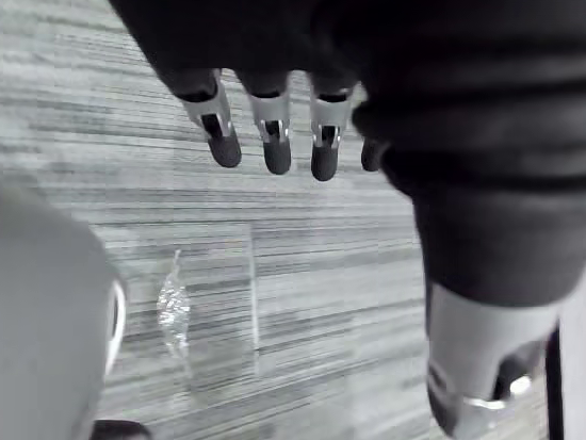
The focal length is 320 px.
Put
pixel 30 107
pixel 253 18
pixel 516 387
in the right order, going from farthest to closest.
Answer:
1. pixel 30 107
2. pixel 516 387
3. pixel 253 18

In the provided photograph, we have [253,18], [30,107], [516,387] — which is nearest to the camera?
[253,18]

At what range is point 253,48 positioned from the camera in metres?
0.07

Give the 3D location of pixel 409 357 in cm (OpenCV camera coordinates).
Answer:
(25.1, 29.6, 66.7)

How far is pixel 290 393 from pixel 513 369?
55.2 cm

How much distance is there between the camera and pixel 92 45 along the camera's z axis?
1.602 feet

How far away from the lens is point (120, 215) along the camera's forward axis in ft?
1.60

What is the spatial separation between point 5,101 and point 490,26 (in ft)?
1.90

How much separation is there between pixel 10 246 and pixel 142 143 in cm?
42.3

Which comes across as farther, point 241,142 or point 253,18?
point 241,142

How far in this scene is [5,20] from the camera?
0.45 m

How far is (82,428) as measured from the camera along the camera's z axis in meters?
0.13

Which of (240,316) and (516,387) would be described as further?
(240,316)

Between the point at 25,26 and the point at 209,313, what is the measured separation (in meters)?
0.47

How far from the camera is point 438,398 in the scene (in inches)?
3.95

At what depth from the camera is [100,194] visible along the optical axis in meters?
0.48

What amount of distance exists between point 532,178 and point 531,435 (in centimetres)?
113.0

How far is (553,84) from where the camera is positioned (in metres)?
0.04

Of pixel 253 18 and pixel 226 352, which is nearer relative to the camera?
pixel 253 18

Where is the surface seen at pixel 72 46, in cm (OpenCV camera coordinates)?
(-30.2, -23.9, 48.0)

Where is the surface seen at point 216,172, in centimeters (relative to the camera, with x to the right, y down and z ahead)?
(-12.3, -7.8, 54.2)

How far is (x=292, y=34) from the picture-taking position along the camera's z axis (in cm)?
6.2

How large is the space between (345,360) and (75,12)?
0.70 metres
